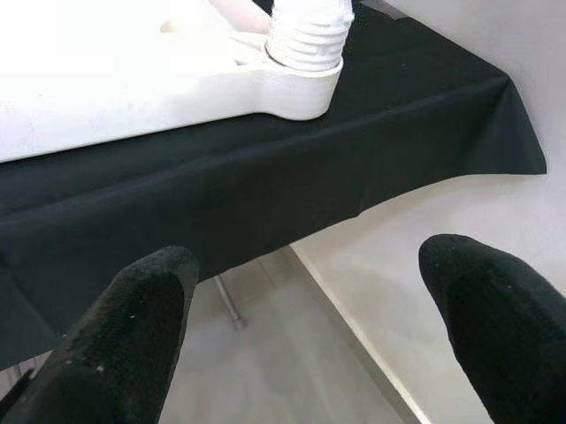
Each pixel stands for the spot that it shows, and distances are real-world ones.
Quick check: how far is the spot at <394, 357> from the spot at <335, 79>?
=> 71.1 centimeters.
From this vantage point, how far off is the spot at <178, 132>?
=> 23.6 centimeters.
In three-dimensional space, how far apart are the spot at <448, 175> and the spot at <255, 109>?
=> 26.5 centimeters.
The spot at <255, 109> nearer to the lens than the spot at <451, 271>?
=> No.
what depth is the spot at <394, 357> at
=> 79.1 centimeters.
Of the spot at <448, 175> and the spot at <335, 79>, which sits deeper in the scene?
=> The spot at <448, 175>.
